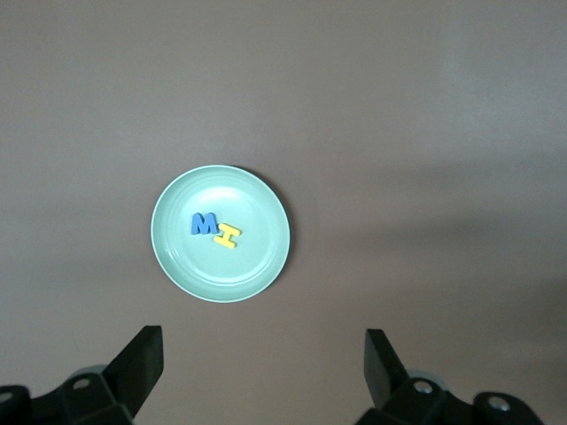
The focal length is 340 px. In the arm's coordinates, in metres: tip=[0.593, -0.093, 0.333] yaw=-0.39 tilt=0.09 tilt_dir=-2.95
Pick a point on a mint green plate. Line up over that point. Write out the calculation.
Mint green plate: at (217, 274)
Spot straight below the gripper: (296, 227)
Offset right in the picture ≈ -0.120 m
Offset up in the picture ≈ -0.071 m
Picture right, in the arm's axes = (cos(yaw), sin(yaw)) = (cos(-0.39), sin(-0.39)) = (0.925, -0.380)
Picture up, in the arm's axes = (-sin(yaw), cos(yaw)) = (0.380, 0.925)
Move = offset right × picture right + offset up × picture up = -0.120 × (0.925, -0.380) + (-0.071) × (0.380, 0.925) = (-0.138, -0.020) m
New position = tip + move = (0.593, -0.093) + (-0.138, -0.020) = (0.455, -0.113) m
Distance to move = √((-0.138)² + (-0.020)²) = 0.139 m
Lined up already (within 0.02 m)? 0.139 ≥ 0.02, so no
